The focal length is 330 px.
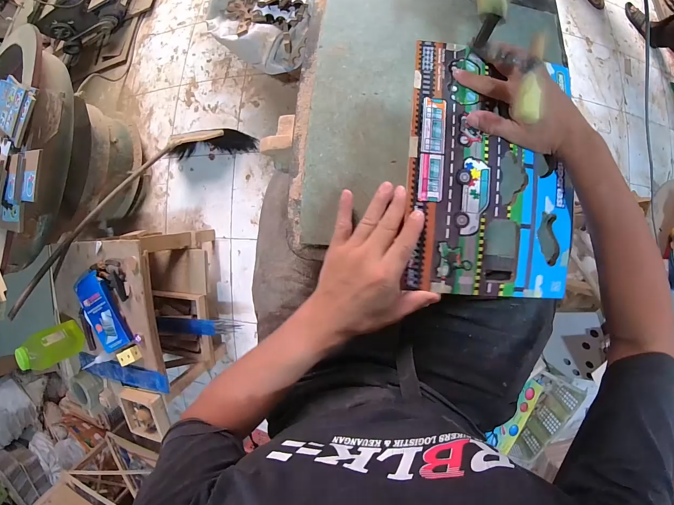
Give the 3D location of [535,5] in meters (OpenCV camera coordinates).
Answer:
(0.275, -0.370, 0.320)

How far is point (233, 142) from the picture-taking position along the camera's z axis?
109.6 centimetres

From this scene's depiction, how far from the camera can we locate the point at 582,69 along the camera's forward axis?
0.87m

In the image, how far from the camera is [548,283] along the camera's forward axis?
344mm

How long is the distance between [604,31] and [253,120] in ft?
4.91

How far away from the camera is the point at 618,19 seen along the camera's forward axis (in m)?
0.78

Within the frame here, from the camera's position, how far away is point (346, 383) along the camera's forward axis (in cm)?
42.9

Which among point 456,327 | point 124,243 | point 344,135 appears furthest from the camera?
point 124,243

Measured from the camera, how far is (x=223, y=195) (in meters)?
1.12

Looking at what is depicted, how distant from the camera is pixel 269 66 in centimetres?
76.1

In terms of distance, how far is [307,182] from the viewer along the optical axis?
39.4 cm

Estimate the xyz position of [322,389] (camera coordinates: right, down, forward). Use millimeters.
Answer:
(-24, 190, 435)

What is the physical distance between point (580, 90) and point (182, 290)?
159.4cm

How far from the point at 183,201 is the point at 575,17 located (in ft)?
5.76

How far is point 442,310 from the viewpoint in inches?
17.93

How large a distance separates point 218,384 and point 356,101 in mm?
377

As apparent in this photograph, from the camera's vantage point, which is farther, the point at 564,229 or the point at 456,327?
the point at 456,327

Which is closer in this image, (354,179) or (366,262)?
(366,262)

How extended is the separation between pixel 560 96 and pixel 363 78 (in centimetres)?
24.0

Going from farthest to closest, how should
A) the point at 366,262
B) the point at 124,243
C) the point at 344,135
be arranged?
1. the point at 124,243
2. the point at 344,135
3. the point at 366,262

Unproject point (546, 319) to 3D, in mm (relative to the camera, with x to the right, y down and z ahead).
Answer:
(313, 105, 425)

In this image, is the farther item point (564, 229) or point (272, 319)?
point (272, 319)

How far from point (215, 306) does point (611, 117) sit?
168.8 centimetres
